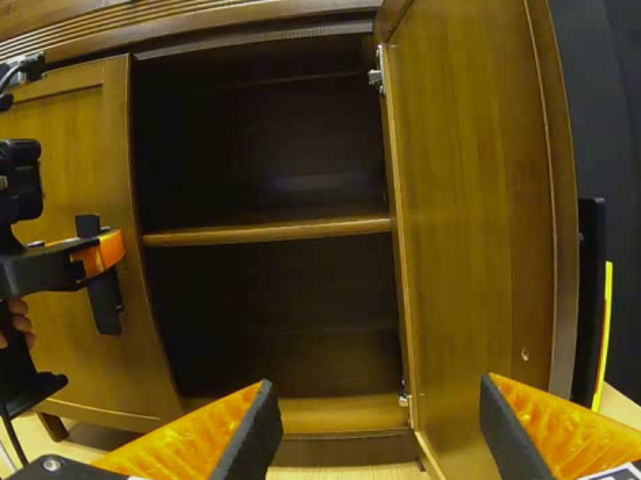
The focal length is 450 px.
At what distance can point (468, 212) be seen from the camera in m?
0.216

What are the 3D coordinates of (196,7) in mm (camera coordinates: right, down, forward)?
(-147, -285, 405)

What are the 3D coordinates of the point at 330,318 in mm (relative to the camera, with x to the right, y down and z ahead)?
(16, 176, 841)

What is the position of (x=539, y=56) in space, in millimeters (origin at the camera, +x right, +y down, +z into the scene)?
(71, -67, 117)

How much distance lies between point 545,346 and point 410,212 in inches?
9.20

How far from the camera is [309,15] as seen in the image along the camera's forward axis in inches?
15.64

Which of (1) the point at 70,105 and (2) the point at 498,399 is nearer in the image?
(2) the point at 498,399

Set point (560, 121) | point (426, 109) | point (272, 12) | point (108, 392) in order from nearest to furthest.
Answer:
point (560, 121), point (426, 109), point (272, 12), point (108, 392)

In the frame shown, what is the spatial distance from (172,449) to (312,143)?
0.706 metres

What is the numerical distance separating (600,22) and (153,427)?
1.361 meters

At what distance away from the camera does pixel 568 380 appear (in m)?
0.137

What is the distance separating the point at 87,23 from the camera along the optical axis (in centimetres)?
41.8

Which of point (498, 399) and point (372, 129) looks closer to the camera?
point (498, 399)

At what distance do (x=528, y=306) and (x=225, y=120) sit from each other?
723mm

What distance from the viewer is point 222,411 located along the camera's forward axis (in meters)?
0.133

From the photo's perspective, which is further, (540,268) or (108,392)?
(108,392)

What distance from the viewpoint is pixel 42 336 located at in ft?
1.639

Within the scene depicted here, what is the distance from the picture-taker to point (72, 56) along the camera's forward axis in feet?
1.393

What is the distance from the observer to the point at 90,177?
1.476ft

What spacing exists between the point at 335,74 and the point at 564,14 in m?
0.693

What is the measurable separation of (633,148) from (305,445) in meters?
1.034

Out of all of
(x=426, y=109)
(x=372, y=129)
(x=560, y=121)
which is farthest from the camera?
(x=372, y=129)

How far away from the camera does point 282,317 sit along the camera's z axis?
2.794ft
